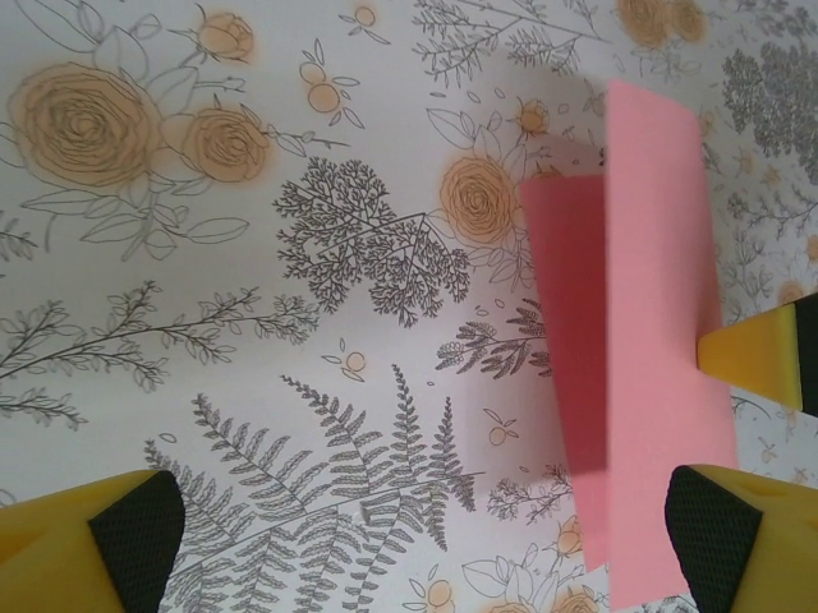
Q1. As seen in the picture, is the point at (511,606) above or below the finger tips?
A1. In the picture, the point at (511,606) is below the finger tips.

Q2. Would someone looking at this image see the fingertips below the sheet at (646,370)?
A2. Yes.

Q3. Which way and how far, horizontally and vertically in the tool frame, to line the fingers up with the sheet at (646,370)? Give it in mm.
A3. The gripper should go 83 mm to the right and 29 mm down.

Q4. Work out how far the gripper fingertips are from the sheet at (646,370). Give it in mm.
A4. 122 mm, roughly.

